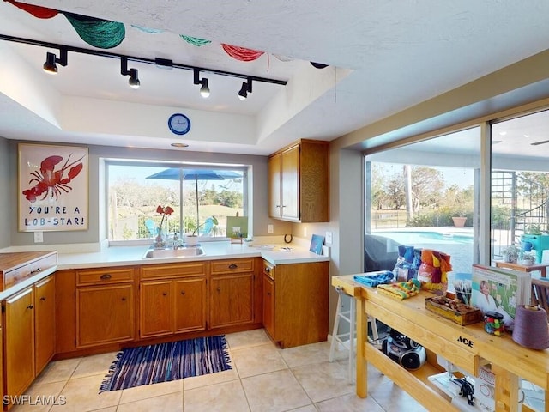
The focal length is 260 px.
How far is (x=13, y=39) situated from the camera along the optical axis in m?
1.57

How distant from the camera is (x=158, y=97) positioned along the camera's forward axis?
2.45 m

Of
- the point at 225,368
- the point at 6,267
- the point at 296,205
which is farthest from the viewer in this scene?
the point at 296,205

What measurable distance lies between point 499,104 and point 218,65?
5.86ft

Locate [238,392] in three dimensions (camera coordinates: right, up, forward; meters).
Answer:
(-0.28, -1.43, 2.02)

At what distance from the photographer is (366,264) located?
9.02 ft

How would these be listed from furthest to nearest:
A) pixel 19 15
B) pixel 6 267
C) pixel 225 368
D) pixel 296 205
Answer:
pixel 296 205 → pixel 225 368 → pixel 6 267 → pixel 19 15

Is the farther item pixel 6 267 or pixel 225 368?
pixel 225 368

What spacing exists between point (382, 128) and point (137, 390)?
2.81 meters

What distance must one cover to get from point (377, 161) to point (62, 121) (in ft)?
9.72

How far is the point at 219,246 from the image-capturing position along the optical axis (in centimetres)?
334

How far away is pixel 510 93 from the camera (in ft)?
4.25

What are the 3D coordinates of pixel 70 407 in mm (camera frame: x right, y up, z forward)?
(-1441, -1423, 1866)

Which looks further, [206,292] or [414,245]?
[206,292]

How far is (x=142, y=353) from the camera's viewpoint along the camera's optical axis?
253 centimetres

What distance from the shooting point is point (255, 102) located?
8.48 ft

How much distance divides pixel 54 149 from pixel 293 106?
2.61m

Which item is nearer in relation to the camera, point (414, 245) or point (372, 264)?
point (414, 245)

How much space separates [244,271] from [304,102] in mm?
1882

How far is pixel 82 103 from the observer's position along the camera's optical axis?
2410 mm

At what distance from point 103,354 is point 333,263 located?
94.5 inches

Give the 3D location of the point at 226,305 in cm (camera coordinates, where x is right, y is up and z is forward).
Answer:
(-53, -108, 287)

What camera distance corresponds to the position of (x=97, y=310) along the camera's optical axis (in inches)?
97.6
